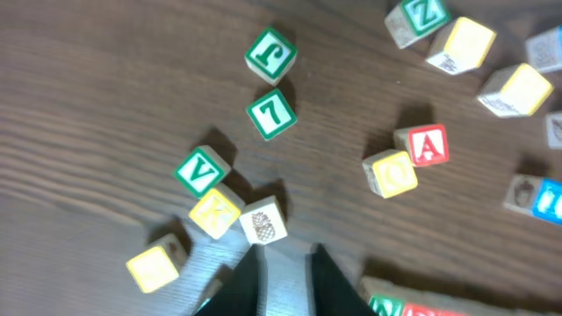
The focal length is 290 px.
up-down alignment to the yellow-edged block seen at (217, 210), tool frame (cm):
down by 6
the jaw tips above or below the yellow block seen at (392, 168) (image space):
below
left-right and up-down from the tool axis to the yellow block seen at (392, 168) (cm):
right by 9 / down by 3
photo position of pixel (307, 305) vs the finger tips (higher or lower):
lower
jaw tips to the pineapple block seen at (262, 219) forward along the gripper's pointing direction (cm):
11
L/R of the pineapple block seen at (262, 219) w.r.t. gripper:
left
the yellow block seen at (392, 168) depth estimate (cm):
22
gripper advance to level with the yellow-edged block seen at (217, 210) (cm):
11
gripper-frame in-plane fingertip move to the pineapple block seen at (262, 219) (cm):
left by 2 / down by 7
